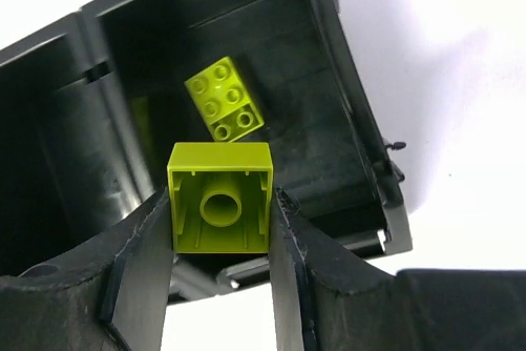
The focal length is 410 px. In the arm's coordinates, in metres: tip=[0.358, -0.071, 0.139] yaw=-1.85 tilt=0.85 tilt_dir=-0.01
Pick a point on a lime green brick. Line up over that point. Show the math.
Lime green brick: pixel (221, 198)
Going straight down, the gripper lands at: (222, 197)
Error right in the image ≈ 0.002 m
Error up in the image ≈ 0.002 m
Image right, in the arm's axes = (cos(yaw), sin(yaw)) = (cos(-1.85), sin(-1.85)) = (-0.276, -0.961)
Image up, in the arm's axes = (-sin(yaw), cos(yaw)) = (0.961, -0.276)
Move = error right * image right + error up * image up = 0.002 * (-0.276, -0.961) + 0.002 * (0.961, -0.276) = (0.001, -0.002) m
Target = tip + move = (0.358, -0.071) + (0.001, -0.002) = (0.359, -0.073) m
Length of the move = sqrt(0.001^2 + (-0.002)^2) = 0.002 m
Already lined up (within 0.02 m)? 0.002 < 0.02, so yes
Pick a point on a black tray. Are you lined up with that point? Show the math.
Black tray: pixel (344, 55)
Going straight down, the gripper lands at: (222, 197)
Error right in the image ≈ 0.040 m
Error up in the image ≈ 0.056 m
Image right, in the arm's axes = (cos(yaw), sin(yaw)) = (cos(-1.85), sin(-1.85)) = (-0.276, -0.961)
Image up, in the arm's axes = (-sin(yaw), cos(yaw)) = (0.961, -0.276)
Move = error right * image right + error up * image up = 0.040 * (-0.276, -0.961) + 0.056 * (0.961, -0.276) = (0.043, -0.054) m
Target = tip + move = (0.358, -0.071) + (0.043, -0.054) = (0.401, -0.125) m
Length of the move = sqrt(0.043^2 + (-0.054)^2) = 0.069 m
Lined up (within 0.02 m)? 0.069 >= 0.02, so no
